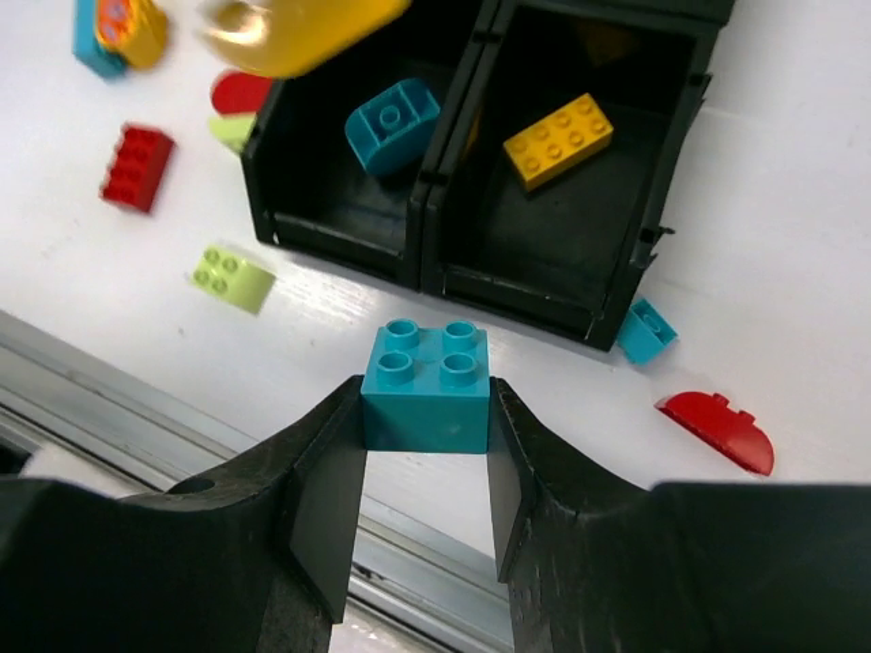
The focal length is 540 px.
If depth is the z coordinate along the optical axis, pointing away from the lens, is the depth of the tilted cyan brick located at (393, 123) lower than that of the square cyan brick located at (426, 370)?
a. no b. yes
a. no
Of the square cyan brick located at (426, 370) and the tilted cyan brick located at (393, 123), is the square cyan brick located at (426, 370) the one that isn't nearer the camera?
a. no b. yes
a. no
In standard image coordinates, where y grows downward, which of the square cyan brick located at (426, 370) or the tilted cyan brick located at (393, 123) has the larger y value?
a. the tilted cyan brick b. the square cyan brick
b. the square cyan brick
